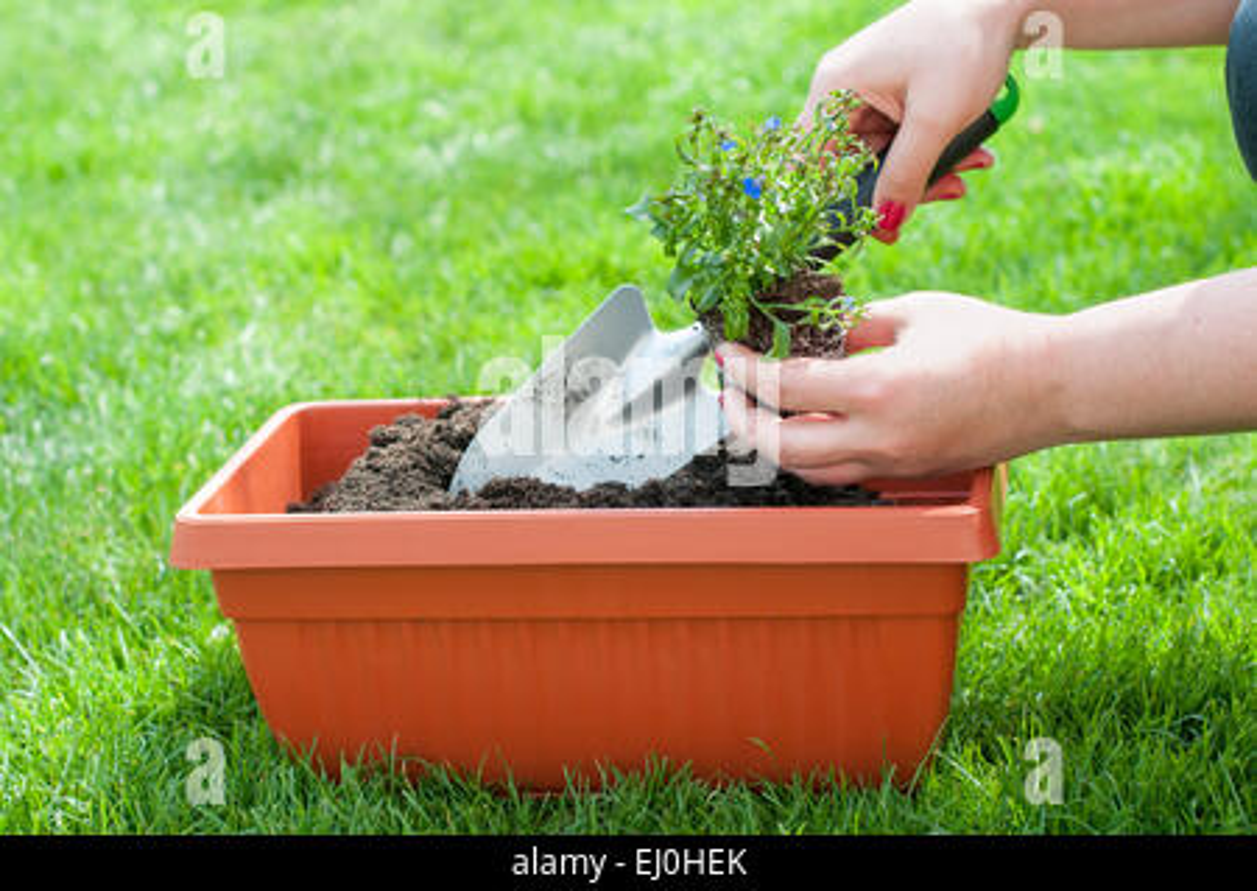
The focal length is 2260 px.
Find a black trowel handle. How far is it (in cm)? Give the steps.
Position in the image: (939, 168)
Edge pixels: (814, 252), (1020, 93)
Apparent size = √((1020 - 814)² + (252 - 93)²) = 260 px
Physical size ≈ 12.8 cm
Depth = focal length · physical size / apparent size = 2260 · 12.8 / 260 = 111.3 cm
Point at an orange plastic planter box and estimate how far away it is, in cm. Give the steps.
Position in the image: (585, 618)
Edge pixels: (171, 557), (953, 646)
Apparent size = √((953 - 171)² + (646 - 557)²) = 787 px
Physical size ≈ 35.6 cm
Depth = focal length · physical size / apparent size = 2260 · 35.6 / 787 = 102.2 cm
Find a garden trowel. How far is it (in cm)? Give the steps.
Position in the image: (641, 378)
Edge pixels: (451, 490), (1015, 110)
Apparent size = √((1015 - 451)² + (490 - 110)²) = 680 px
Physical size ≈ 34.3 cm
Depth = focal length · physical size / apparent size = 2260 · 34.3 / 680 = 114.0 cm
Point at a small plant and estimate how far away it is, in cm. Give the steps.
Position in the image: (761, 219)
Edge pixels: (708, 319), (833, 93)
Apparent size = √((833 - 708)² + (319 - 93)²) = 258 px
Physical size ≈ 11.7 cm
Depth = focal length · physical size / apparent size = 2260 · 11.7 / 258 = 102.5 cm
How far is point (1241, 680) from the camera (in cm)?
110.0
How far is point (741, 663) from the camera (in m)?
1.023
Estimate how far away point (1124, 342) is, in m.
0.970
